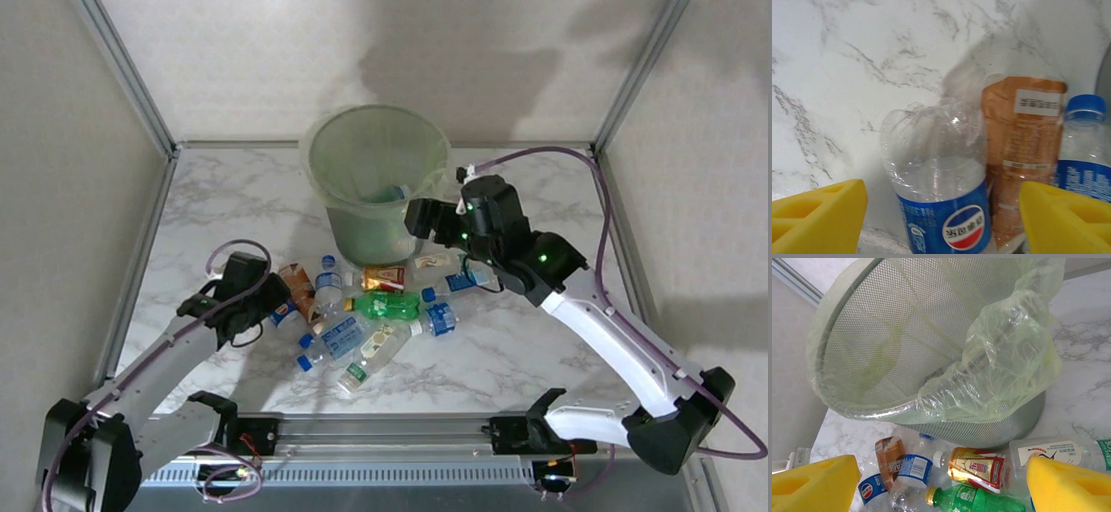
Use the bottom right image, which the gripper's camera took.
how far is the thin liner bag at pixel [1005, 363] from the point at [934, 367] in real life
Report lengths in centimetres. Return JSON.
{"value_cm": 31.0}
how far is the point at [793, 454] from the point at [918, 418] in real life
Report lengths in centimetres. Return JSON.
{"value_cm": 32.2}
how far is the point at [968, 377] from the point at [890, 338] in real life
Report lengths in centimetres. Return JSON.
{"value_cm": 25.7}
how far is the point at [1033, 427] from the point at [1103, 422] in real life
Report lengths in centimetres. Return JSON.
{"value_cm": 10.0}
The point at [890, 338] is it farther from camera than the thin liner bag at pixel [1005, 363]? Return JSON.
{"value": true}
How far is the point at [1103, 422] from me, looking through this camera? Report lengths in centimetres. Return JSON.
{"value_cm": 31.8}
